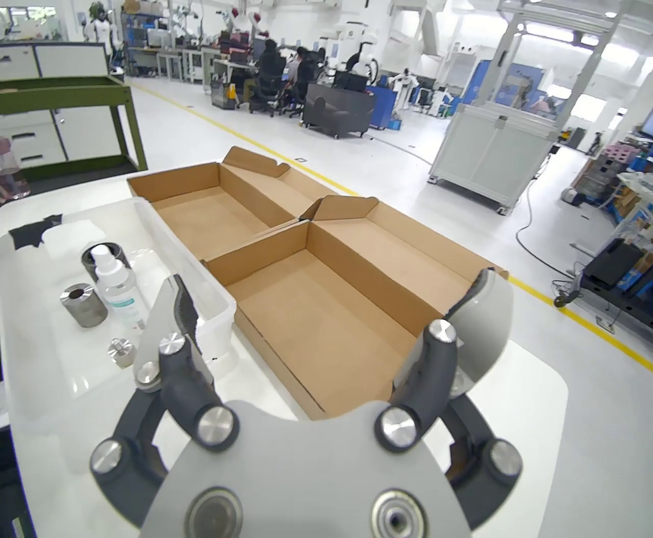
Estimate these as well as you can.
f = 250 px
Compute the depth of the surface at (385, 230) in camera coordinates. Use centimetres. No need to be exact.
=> 58 centimetres
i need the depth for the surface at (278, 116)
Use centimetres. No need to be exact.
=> 384 centimetres
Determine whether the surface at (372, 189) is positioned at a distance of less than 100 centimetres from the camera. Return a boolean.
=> false
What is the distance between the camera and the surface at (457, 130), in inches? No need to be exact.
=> 85 inches
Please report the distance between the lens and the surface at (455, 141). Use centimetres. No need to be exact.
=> 222 centimetres
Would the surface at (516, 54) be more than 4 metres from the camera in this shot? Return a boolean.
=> false
